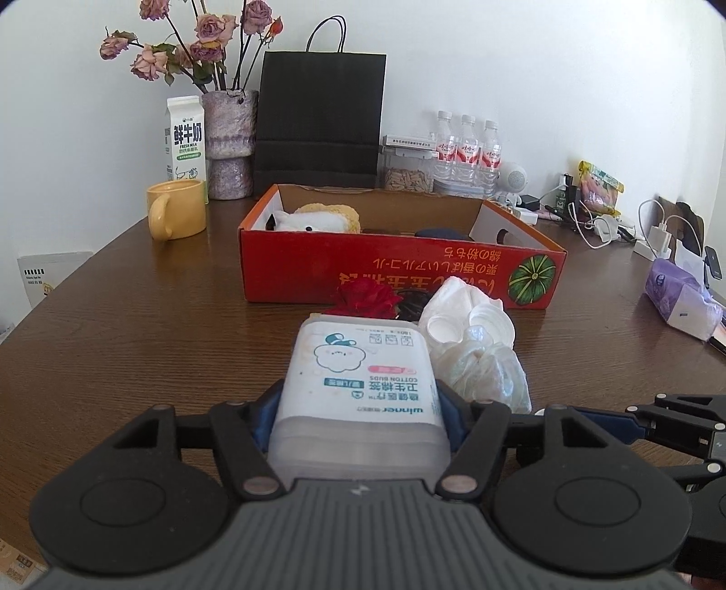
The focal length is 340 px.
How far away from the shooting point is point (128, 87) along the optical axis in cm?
57.6

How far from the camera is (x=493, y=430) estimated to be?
8.2 centimetres

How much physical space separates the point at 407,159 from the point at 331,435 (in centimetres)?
66.3

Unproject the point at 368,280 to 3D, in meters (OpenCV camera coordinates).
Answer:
(0.006, -0.018, 0.272)

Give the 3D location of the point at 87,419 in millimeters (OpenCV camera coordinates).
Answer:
(-186, 79, 163)

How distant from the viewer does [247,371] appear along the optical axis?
23.0cm

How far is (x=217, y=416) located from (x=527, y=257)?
312mm

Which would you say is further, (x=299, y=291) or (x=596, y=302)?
(x=596, y=302)

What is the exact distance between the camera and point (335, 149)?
63.9 cm

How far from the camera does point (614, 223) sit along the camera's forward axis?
682 millimetres

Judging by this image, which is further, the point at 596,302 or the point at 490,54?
the point at 490,54

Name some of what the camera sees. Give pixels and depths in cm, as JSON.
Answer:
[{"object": "plush toy", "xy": [312, 220], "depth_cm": 35.5}, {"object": "brown table", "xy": [137, 326], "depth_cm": 26.0}, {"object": "red cardboard box", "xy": [399, 277], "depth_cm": 30.5}, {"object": "cotton-bud box", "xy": [358, 386], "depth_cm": 11.7}, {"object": "yellow mug", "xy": [176, 208], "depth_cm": 42.5}, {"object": "black paper bag", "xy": [320, 121], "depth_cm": 61.0}]

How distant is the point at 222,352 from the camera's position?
0.244 metres

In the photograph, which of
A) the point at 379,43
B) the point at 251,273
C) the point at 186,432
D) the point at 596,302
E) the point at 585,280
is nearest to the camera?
the point at 186,432

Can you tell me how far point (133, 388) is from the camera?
19.7 centimetres

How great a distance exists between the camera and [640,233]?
90.2 cm

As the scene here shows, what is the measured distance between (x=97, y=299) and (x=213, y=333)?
0.565ft

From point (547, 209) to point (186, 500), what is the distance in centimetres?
99.4
